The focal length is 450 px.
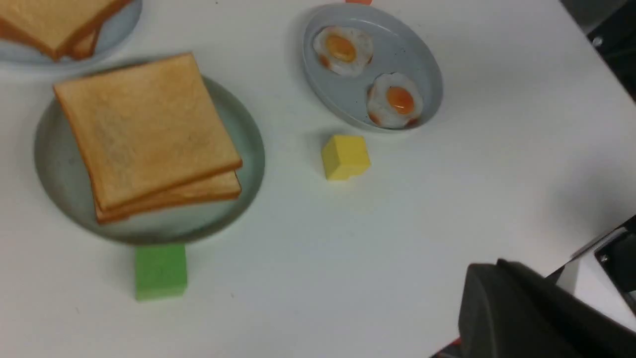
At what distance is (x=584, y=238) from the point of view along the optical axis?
56.8 cm

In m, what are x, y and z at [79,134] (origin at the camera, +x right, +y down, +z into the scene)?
(-0.184, -0.038, 0.345)

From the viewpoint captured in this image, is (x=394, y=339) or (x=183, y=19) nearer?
(x=394, y=339)

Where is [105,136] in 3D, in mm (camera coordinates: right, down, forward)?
(-166, -37, 348)

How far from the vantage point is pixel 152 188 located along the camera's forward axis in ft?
1.127

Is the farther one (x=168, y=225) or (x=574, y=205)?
(x=574, y=205)

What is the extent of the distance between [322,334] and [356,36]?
0.354m

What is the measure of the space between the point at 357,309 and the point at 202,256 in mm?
146

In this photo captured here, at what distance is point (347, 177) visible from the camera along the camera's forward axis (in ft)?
1.504

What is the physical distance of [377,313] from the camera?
41.5cm

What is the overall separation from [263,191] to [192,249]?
8.7 cm

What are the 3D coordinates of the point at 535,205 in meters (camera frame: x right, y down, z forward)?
(0.268, 0.026, 0.560)

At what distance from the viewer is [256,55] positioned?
1.617 ft

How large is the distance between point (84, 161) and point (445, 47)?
485 mm

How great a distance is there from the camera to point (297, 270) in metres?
0.402

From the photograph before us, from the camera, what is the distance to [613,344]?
84 millimetres

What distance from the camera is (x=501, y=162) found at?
57.0 centimetres

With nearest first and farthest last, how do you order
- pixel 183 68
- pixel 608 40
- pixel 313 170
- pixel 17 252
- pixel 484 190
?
1. pixel 17 252
2. pixel 183 68
3. pixel 313 170
4. pixel 484 190
5. pixel 608 40

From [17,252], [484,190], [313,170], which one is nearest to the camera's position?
[17,252]

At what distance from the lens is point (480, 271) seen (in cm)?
10.8

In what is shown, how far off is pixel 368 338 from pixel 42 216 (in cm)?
28.4

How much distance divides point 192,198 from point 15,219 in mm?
127
